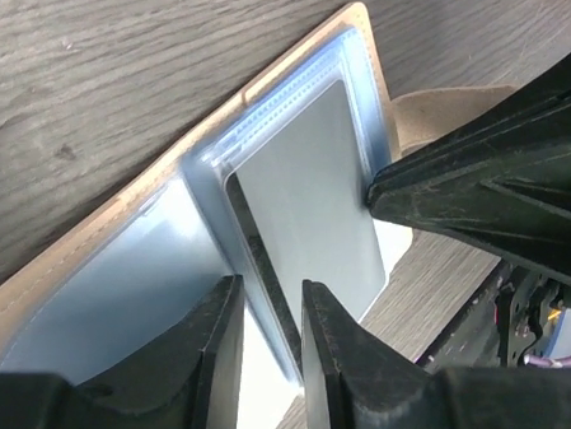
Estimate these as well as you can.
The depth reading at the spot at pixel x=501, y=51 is 267 millimetres.
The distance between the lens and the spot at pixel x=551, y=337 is 465 millimetres.
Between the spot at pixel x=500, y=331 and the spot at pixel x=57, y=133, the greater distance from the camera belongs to the spot at pixel x=500, y=331.
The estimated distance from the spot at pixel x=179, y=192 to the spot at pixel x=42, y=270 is 36 millimetres.
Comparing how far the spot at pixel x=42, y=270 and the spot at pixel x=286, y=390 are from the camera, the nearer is the spot at pixel x=42, y=270.
